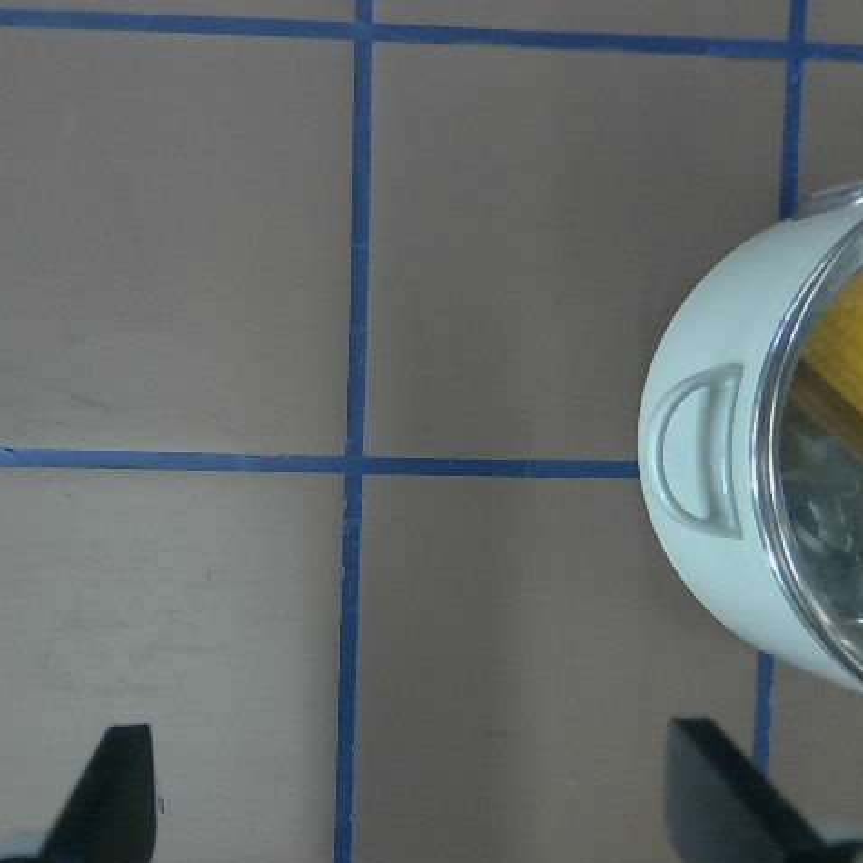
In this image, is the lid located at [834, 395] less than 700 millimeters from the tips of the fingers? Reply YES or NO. YES
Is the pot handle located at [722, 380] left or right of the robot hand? right
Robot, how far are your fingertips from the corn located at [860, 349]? 33.3 centimeters
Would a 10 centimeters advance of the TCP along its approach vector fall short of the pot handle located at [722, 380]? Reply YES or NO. YES
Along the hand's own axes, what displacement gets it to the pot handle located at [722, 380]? 15.1 centimeters right, 6.1 centimeters up, 20.5 centimeters forward
